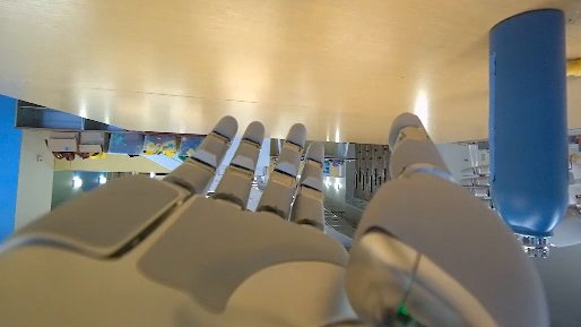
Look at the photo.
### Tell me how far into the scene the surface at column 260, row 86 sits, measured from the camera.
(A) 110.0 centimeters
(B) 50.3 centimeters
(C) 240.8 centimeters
B

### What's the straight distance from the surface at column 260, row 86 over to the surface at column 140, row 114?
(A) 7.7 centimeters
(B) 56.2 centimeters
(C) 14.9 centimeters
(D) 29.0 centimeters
B

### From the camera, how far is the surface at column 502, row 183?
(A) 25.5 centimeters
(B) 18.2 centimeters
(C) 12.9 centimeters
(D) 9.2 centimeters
A

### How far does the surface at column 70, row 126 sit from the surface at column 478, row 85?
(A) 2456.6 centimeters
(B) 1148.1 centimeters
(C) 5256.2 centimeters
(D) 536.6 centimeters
D

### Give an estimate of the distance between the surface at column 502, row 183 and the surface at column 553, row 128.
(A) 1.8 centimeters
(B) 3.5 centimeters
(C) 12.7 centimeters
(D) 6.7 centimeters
D

